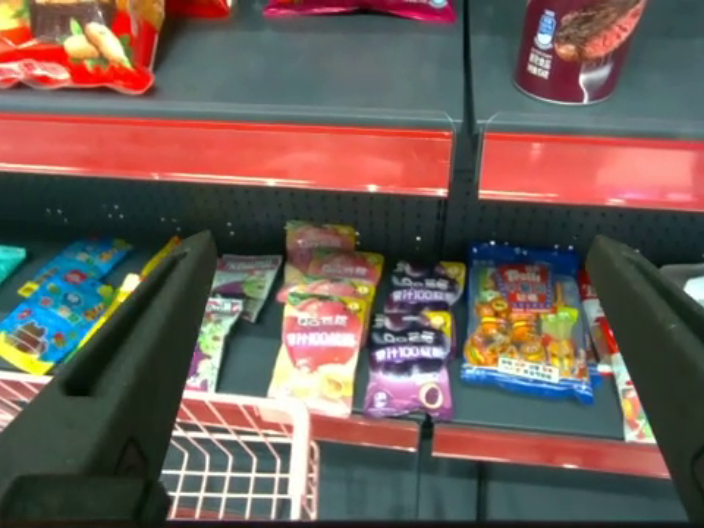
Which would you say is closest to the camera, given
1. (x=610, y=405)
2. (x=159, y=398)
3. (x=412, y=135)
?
(x=159, y=398)

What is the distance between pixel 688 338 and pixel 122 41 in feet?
1.217

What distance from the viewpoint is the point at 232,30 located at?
16.39 inches

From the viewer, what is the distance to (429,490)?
0.849 m

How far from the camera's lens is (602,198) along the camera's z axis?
0.920 ft

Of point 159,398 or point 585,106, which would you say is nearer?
point 159,398

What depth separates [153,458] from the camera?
0.090 m

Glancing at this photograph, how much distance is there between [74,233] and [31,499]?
0.884 metres

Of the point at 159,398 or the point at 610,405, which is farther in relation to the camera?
the point at 610,405

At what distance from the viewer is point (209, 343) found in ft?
2.101

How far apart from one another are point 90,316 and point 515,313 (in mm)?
609

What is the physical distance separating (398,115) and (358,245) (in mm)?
463

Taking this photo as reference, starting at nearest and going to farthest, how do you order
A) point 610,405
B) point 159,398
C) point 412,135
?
1. point 159,398
2. point 412,135
3. point 610,405

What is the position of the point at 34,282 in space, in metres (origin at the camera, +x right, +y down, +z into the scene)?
(-0.489, 0.029, 0.752)

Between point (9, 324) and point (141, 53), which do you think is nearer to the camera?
point (141, 53)

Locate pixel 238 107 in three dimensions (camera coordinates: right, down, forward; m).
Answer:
(-0.072, -0.100, 0.311)

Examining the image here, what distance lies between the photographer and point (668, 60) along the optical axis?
1.073 feet

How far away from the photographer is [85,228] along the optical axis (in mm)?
827

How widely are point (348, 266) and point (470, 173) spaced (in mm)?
415

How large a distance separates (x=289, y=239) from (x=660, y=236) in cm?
54.3

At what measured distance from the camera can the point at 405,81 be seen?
329 millimetres

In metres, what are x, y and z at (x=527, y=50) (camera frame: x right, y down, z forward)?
(0.112, -0.136, 0.301)

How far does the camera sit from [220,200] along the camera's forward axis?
0.737 m
